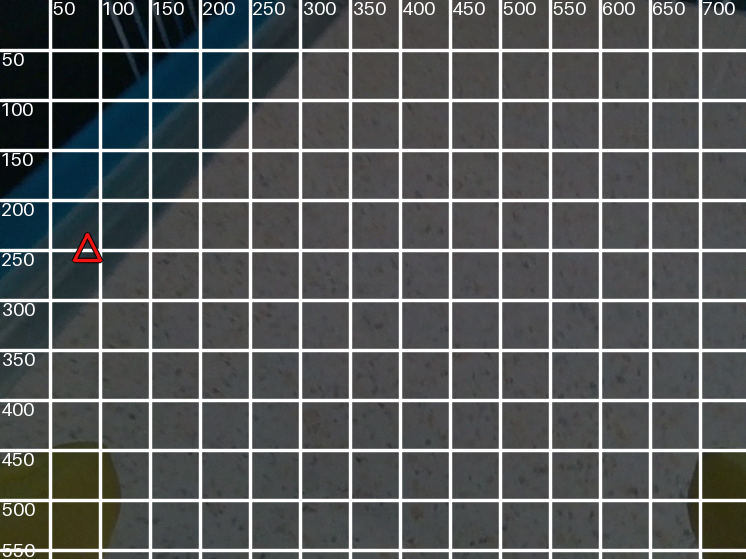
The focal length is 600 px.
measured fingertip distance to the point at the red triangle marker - 28.8 cm.
